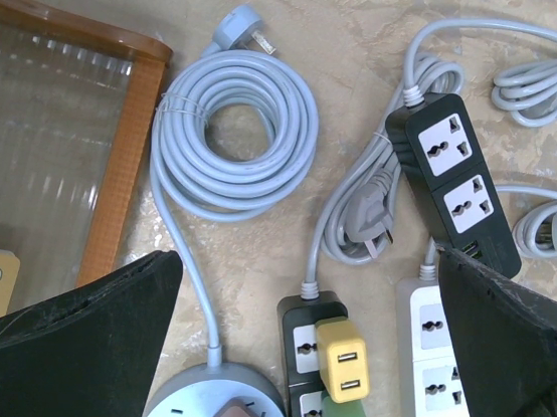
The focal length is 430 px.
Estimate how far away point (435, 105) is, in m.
0.292
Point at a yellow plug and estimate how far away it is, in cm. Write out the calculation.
Location: (343, 356)
Edges: (318, 363), (366, 357)
Apparent size = sqrt((366 - 318)**2 + (363 - 357)**2) = 48 px
Actual size ~ 3.1 cm
Depth = focal length * actual size / apparent size = 430 * 3.1 / 48 = 27.8 cm
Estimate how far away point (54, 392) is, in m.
0.080
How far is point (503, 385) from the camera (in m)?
0.096
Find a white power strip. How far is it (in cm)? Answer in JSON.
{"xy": [431, 388], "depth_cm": 33.2}
